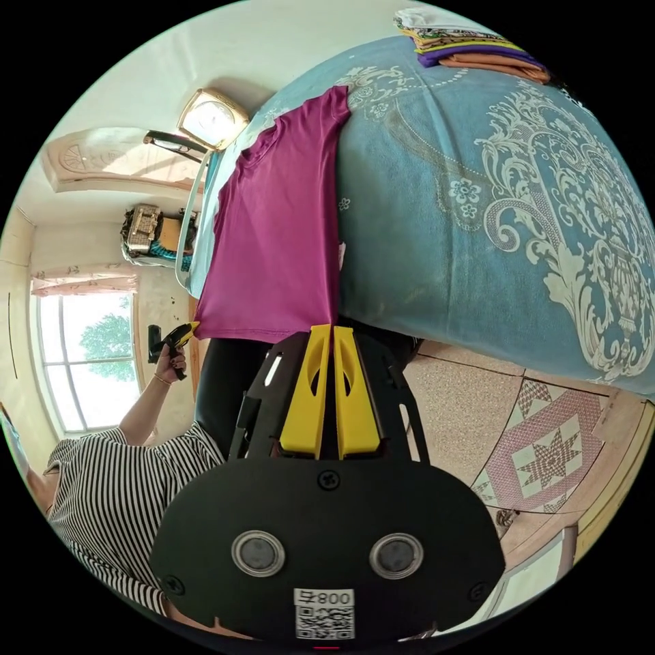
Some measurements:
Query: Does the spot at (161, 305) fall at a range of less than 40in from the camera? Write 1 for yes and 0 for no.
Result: 0
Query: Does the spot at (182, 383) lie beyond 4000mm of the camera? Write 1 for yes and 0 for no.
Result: 0
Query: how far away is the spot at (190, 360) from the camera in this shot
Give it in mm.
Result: 2353mm
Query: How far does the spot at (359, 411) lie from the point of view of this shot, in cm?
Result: 7.0cm
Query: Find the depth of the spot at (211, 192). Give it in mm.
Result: 670mm
